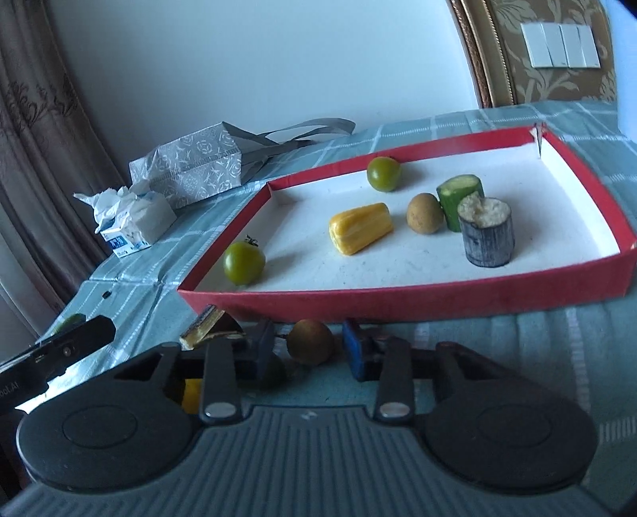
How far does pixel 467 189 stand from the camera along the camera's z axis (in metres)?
0.17

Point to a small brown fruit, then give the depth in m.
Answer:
(309, 342), 0.149 m

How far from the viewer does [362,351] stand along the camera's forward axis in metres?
0.09

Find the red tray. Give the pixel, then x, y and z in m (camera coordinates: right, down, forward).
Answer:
[398, 302], at (0.045, 0.025, 0.141)

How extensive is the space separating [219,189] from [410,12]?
52.4 cm

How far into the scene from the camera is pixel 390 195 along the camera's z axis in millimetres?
267

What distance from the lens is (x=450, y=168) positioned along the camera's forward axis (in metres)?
0.25

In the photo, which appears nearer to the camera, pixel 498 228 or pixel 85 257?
pixel 498 228

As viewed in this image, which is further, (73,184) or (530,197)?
(73,184)

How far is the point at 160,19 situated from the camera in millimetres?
581

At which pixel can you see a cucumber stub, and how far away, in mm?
(458, 194), 172 mm

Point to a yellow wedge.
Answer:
[360, 227]

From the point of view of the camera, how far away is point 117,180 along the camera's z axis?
101.1 cm

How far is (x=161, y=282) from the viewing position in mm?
332

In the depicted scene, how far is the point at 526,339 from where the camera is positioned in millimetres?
114

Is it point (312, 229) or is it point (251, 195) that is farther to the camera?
point (251, 195)

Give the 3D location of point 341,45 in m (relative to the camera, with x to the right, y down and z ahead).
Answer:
(0.073, -0.451, 0.527)

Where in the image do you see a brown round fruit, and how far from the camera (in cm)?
(425,212), 19.3 cm

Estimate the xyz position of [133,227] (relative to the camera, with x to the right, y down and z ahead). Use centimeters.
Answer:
(-29.5, -4.4, 44.1)

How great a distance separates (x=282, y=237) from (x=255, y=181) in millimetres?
218

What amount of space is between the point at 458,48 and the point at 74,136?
4.211ft

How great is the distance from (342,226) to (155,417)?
0.18 meters
